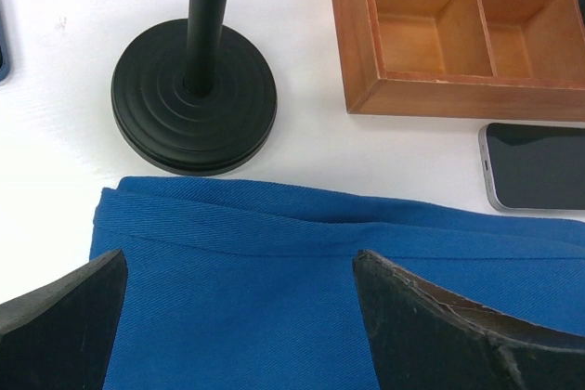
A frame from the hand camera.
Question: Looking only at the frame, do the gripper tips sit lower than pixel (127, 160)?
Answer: Yes.

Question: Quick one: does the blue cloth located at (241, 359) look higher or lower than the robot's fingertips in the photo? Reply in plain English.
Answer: The blue cloth located at (241, 359) is lower in the photo.

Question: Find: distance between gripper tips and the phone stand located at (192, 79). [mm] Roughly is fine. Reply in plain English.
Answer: My estimate: 142mm.

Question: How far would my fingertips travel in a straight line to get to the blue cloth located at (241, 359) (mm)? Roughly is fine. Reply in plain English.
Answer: 99mm away.

